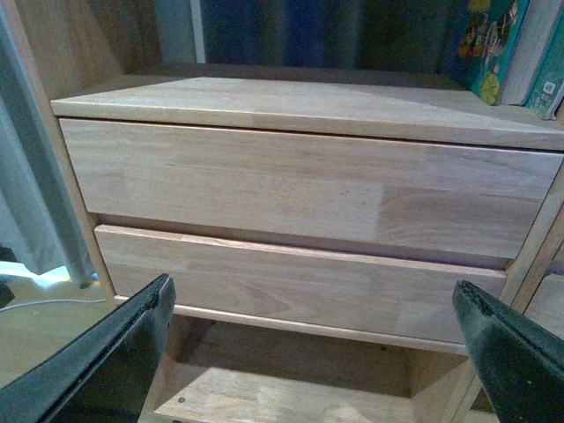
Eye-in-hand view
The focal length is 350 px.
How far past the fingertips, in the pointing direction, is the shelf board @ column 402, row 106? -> 0.331 meters.
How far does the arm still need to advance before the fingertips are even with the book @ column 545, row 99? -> 0.301 meters.
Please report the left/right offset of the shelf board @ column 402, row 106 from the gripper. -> 0.129 meters to the right.
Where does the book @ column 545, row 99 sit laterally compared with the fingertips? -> 0.269 meters to the right.
